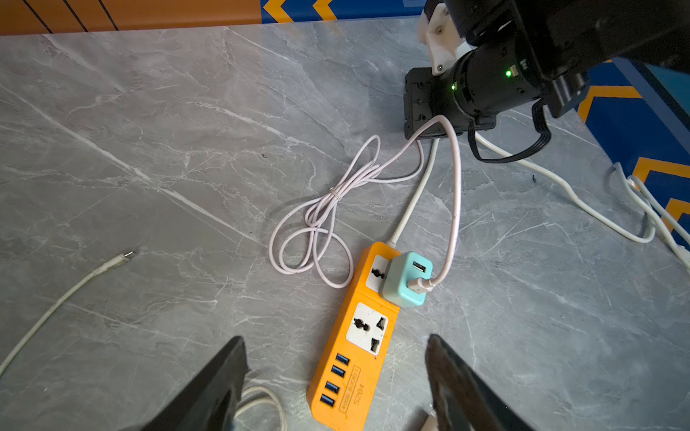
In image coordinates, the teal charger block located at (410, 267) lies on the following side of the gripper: right.
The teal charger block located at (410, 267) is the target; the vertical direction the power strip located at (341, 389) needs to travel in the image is up.
